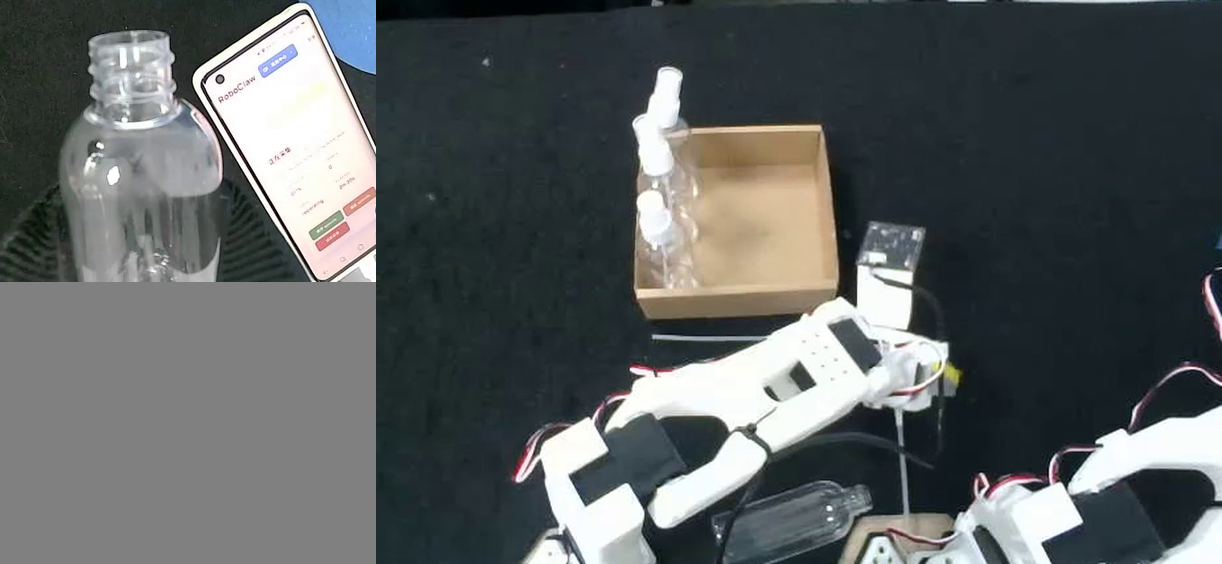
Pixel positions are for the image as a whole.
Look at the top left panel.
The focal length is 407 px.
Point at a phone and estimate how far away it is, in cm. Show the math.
Location: (301, 144)
Edge pixels: (257, 192), (368, 129)
Size in pixels = √((368 - 257)² + (192 - 129)²) = 128 px
Real size ≈ 7.5 cm
Depth = focal length · real size / size in pixels = 407 · 7.5 / 128 = 23.8 cm
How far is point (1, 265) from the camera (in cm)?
9.3
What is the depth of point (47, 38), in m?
0.199
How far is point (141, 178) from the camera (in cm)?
10.9
